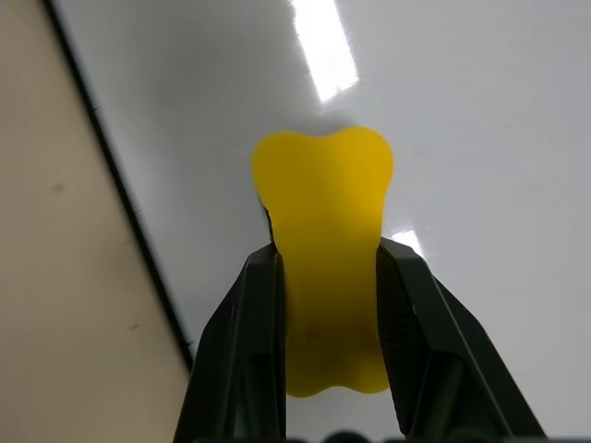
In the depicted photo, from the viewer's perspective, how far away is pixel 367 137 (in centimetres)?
8.7

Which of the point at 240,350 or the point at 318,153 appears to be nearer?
the point at 240,350

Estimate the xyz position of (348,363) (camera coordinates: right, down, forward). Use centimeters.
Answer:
(1.4, 3.5, 8.9)

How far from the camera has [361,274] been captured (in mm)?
87

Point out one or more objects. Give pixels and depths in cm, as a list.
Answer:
- yellow eraser [323, 258]: 8.6 cm

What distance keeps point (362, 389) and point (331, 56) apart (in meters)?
0.099

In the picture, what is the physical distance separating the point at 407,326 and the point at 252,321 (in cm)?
2.9

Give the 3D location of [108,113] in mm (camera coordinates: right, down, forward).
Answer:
(-59, -35, 118)

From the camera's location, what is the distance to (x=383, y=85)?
0.390 feet

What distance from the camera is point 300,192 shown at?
86 mm

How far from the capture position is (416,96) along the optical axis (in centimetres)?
11.9

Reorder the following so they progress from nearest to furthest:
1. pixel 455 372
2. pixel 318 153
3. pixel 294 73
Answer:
1. pixel 455 372
2. pixel 318 153
3. pixel 294 73

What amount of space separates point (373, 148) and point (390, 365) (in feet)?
0.162

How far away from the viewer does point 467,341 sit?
6.2 centimetres

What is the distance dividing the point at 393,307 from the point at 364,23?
0.090m

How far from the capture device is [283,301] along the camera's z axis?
77 mm

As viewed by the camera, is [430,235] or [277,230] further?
[430,235]

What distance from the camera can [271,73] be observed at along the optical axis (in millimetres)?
118
